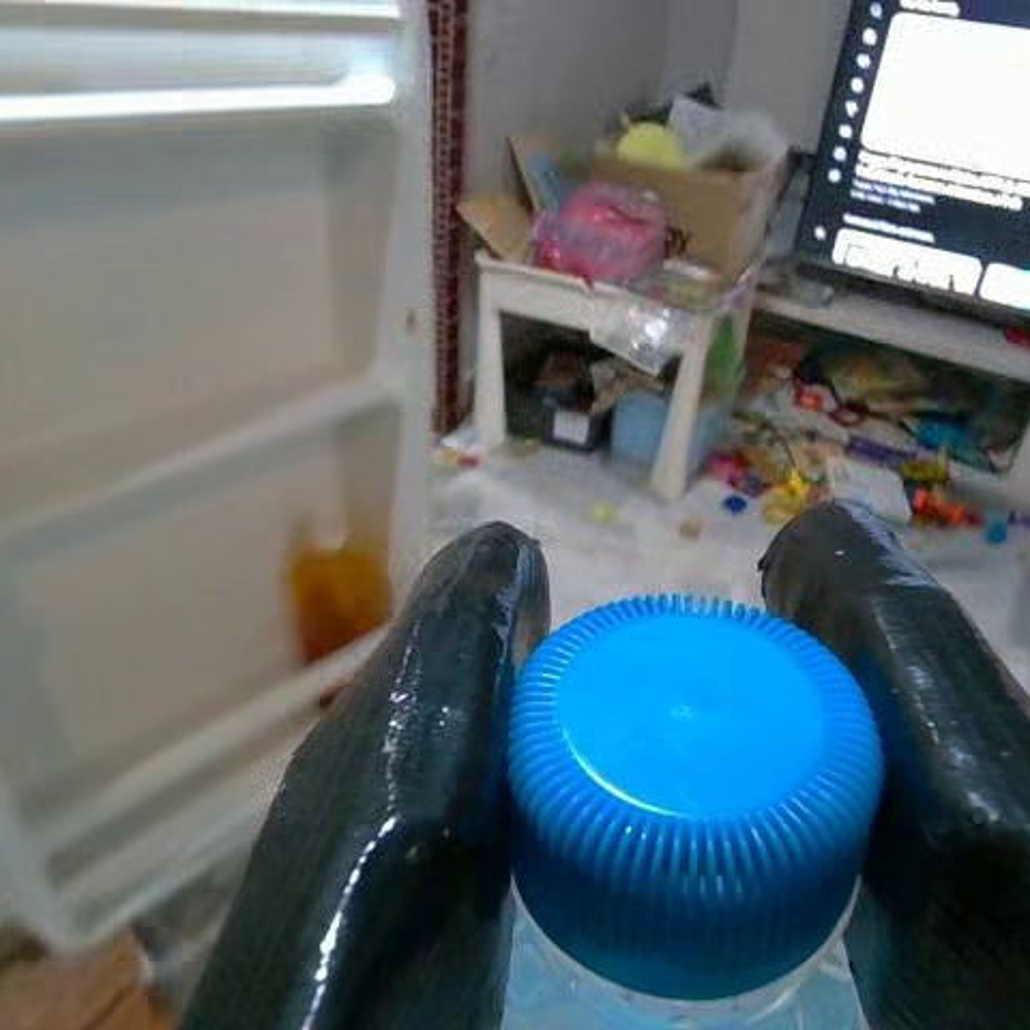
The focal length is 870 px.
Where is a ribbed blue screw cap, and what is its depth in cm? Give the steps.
Location: (689, 764)
Edge pixels: (511, 797), (878, 797)
Span in pixels = 878 − 511 = 367 px
True span ≈ 2.7 cm
Distance = focal length × true span / span in pixels = 870 × 2.7 / 367 = 6.4 cm
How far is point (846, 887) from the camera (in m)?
0.066
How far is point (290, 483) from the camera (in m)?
0.707
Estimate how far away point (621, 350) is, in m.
1.520
